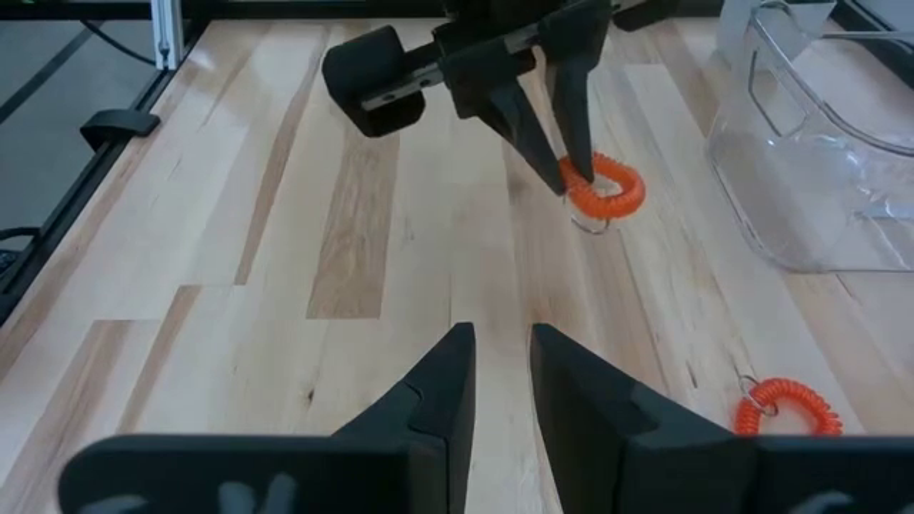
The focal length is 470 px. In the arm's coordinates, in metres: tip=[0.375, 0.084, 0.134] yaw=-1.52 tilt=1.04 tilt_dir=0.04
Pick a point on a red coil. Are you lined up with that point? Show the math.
Red coil: at (776, 390)
Going straight down, the gripper lands at: (475, 491)
Gap right in the picture ~ 0.165 m
Gap up in the picture ~ 0.049 m
Picture right, in the arm's axes = (cos(yaw), sin(yaw)) = (cos(-1.52), sin(-1.52)) = (0.051, -0.999)
Picture up, in the arm's axes = (-sin(yaw), cos(yaw)) = (0.999, 0.051)
Move = gap right * picture right + gap up * picture up = 0.165 * (0.051, -0.999) + 0.049 * (0.999, 0.051) = (0.057, -0.162) m
Goal = tip + move = (0.375, 0.084) + (0.057, -0.162) = (0.432, -0.078) m
Distance to move = sqrt(0.057**2 + (-0.162)**2) = 0.172 m
Lined up (within 0.02 m)? 0.172 >= 0.02, so no
